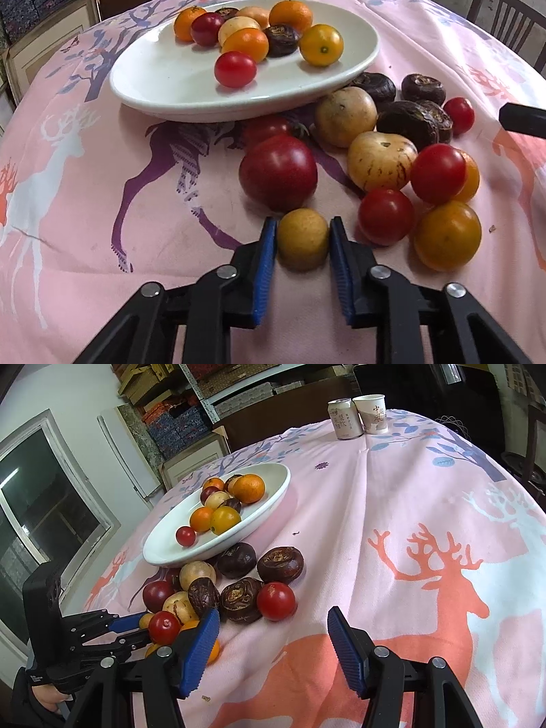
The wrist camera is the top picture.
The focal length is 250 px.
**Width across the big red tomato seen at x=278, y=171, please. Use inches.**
1.6 inches

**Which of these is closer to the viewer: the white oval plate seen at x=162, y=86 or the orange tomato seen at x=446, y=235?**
the orange tomato

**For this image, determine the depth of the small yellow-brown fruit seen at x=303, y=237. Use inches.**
4.2 inches

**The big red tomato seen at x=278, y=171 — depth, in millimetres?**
114 millimetres

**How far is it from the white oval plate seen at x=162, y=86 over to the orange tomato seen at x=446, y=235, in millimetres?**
235 millimetres

